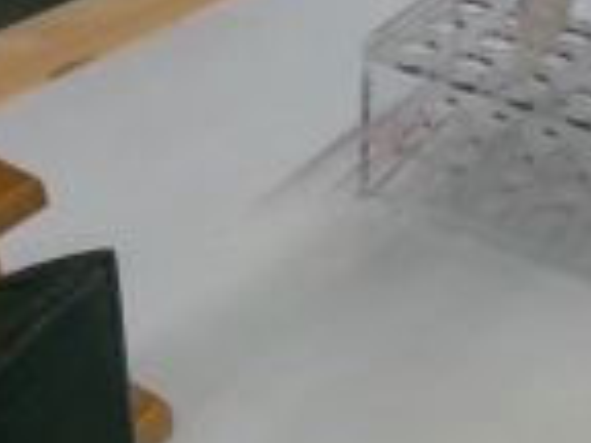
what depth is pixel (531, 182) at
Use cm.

35.9 cm

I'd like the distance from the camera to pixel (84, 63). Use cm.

52.8 cm

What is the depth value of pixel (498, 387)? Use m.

0.300 m

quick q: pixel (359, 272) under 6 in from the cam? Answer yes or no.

no

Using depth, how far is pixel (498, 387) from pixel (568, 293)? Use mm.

59 mm

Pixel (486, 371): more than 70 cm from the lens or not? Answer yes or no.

no

